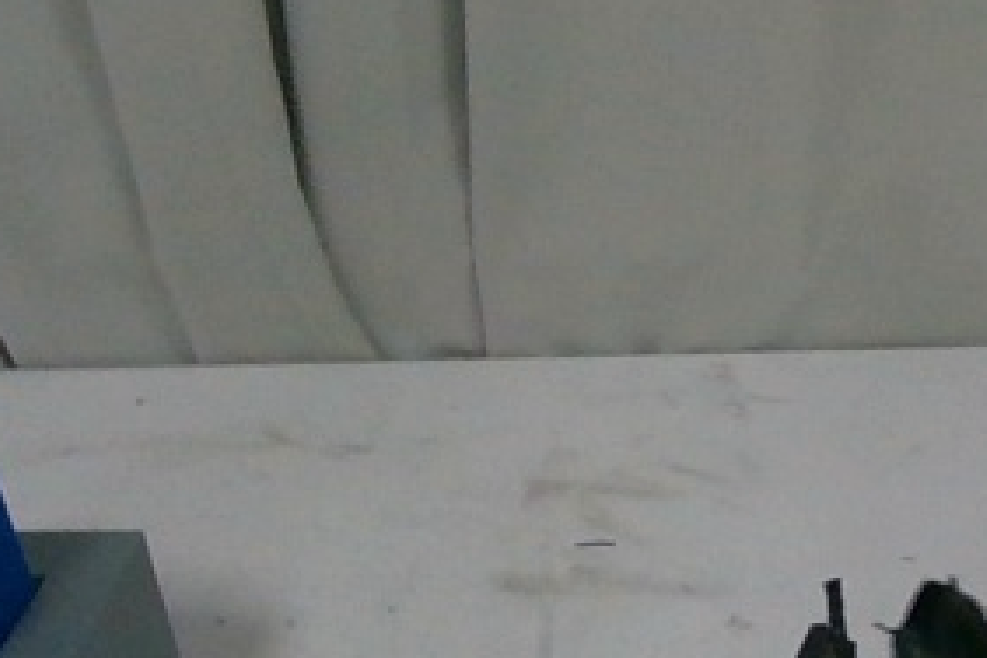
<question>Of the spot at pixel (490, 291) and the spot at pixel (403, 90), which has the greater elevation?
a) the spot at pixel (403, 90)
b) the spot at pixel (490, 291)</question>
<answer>a</answer>
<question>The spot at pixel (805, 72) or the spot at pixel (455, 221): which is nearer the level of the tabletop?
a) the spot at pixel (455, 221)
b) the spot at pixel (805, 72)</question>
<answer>a</answer>
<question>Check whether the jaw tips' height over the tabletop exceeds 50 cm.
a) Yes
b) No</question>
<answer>b</answer>
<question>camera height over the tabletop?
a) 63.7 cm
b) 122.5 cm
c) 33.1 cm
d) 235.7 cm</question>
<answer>c</answer>
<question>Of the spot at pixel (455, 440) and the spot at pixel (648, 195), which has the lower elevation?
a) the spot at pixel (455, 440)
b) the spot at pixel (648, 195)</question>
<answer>a</answer>
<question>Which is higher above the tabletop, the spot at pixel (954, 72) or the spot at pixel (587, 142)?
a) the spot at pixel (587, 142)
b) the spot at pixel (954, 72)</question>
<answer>b</answer>
